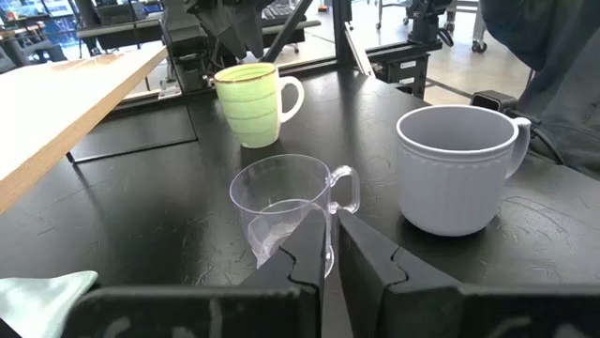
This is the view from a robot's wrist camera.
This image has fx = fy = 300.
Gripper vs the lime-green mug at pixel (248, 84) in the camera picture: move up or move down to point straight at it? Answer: up
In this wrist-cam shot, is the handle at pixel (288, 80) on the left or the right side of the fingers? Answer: left
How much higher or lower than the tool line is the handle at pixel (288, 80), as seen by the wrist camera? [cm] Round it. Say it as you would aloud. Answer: up: three centimetres
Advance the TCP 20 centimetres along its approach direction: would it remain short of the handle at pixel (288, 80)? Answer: yes
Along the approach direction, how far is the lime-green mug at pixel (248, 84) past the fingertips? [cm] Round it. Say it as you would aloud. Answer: thirty centimetres
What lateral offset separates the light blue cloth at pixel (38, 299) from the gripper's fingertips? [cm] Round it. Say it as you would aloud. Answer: left: twenty-two centimetres
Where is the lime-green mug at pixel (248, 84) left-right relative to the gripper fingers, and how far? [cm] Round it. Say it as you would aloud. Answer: left: eight centimetres
